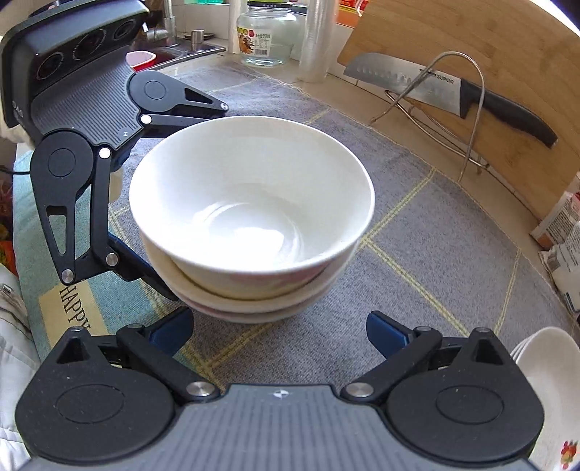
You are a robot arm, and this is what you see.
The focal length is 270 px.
Operator: The point at [176, 169] — depth?
Robot: 12.5 centimeters
Operator: State how much farther from the camera the point at [77, 83] is than the point at [418, 350].
Robot: 3.5 centimeters
Operator: Of the point at [187, 38] and the point at [126, 208], which one is farther from the camera?
Robot: the point at [187, 38]
Operator: i need the depth for the point at [384, 420]
Robot: 4.5 centimeters
Operator: distance from camera to the point at [456, 96]?
Robot: 22.4 centimeters
